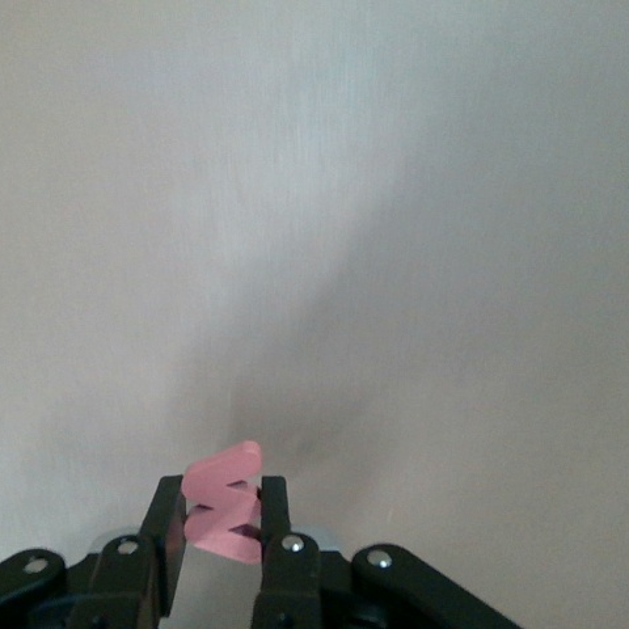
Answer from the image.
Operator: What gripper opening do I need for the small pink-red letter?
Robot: approx. 2.1 cm
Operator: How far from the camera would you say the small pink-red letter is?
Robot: approx. 14.2 cm
